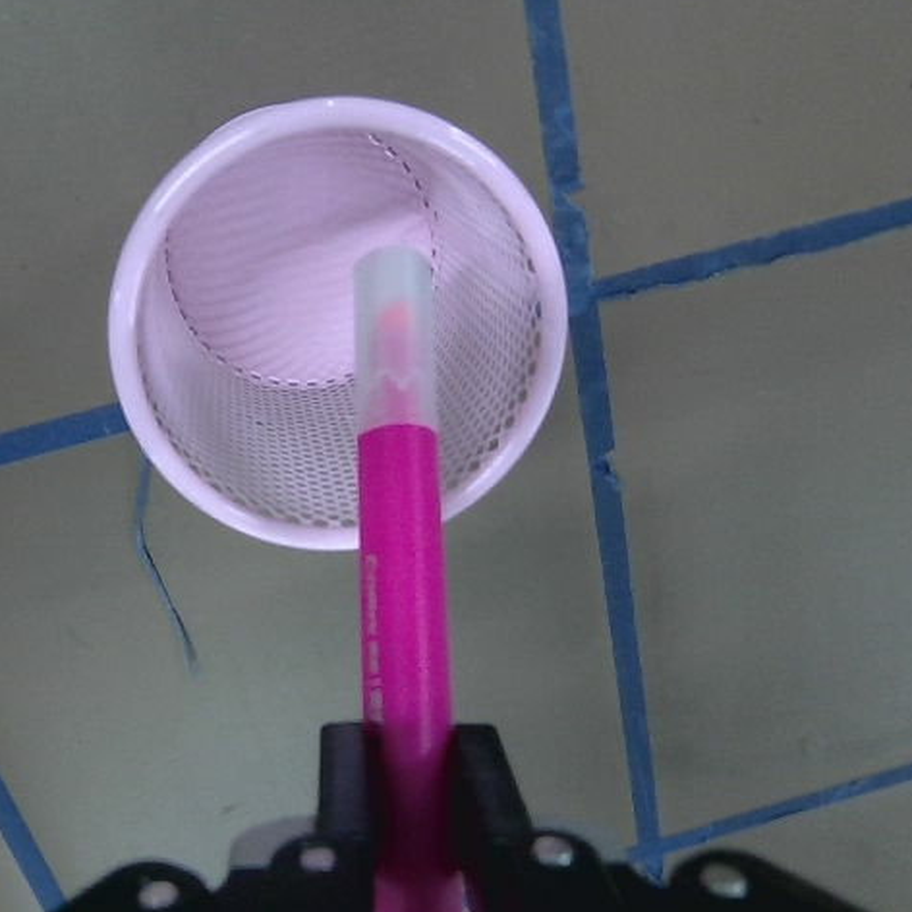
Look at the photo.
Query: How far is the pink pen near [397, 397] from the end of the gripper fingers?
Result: 7.0 centimeters from the fingertips.
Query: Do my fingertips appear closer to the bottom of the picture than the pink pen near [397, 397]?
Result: Yes.
